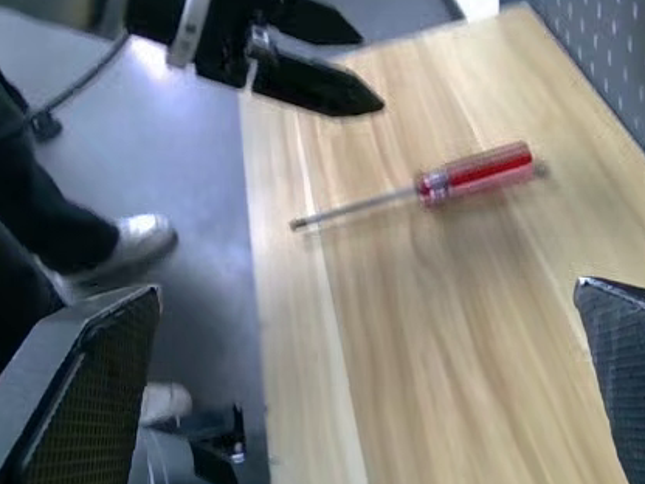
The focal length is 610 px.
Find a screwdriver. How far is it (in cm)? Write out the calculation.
Location: (504, 165)
Opposite edges: (294, 230), (531, 156)
Apparent size = sqrt((531 - 294)**2 + (230 - 156)**2) = 248 px
True size ~ 18.1 cm
Distance from the camera = focal length * true size / apparent size = 610 * 18.1 / 248 = 44.5 cm
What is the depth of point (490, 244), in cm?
41.1
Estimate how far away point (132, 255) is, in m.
1.450
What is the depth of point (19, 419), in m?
0.063
